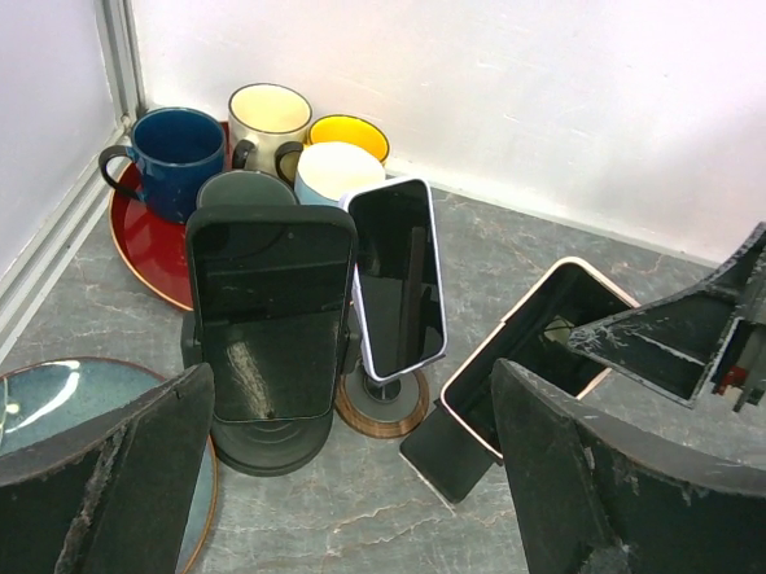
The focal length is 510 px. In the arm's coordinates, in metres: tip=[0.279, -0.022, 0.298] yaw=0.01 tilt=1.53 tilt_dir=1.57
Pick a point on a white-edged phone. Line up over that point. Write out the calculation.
White-edged phone: at (398, 284)
Going straight down, the gripper lands at: (274, 569)
Error right in the image ≈ 0.067 m
Error up in the image ≈ 0.175 m
Image right, in the arm's axes = (cos(yaw), sin(yaw)) = (cos(0.01), sin(0.01)) = (1.000, 0.010)
Image up, in the arm's axes = (-sin(yaw), cos(yaw)) = (-0.010, 1.000)
Move = error right * image right + error up * image up = 0.067 * (1.000, 0.010) + 0.175 * (-0.010, 1.000) = (0.065, 0.176) m
Target = tip + move = (0.279, -0.022) + (0.065, 0.176) = (0.344, 0.154) m
Distance to move = sqrt(0.065^2 + 0.176^2) = 0.188 m
Lined up to begin with (within 0.02 m)? 0.188 >= 0.02, so no
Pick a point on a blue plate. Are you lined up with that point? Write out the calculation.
Blue plate: at (42, 401)
Going straight down, the gripper lands at: (274, 569)
Error right in the image ≈ -0.193 m
Error up in the image ≈ 0.110 m
Image right, in the arm's axes = (cos(yaw), sin(yaw)) = (cos(0.01), sin(0.01)) = (1.000, 0.010)
Image up, in the arm's axes = (-sin(yaw), cos(yaw)) = (-0.010, 1.000)
Move = error right * image right + error up * image up = -0.193 * (1.000, 0.010) + 0.110 * (-0.010, 1.000) = (-0.194, 0.108) m
Target = tip + move = (0.279, -0.022) + (-0.194, 0.108) = (0.085, 0.086) m
Distance to move = sqrt((-0.194)^2 + 0.108^2) = 0.222 m
Lined up (within 0.02 m)? 0.222 >= 0.02, so no
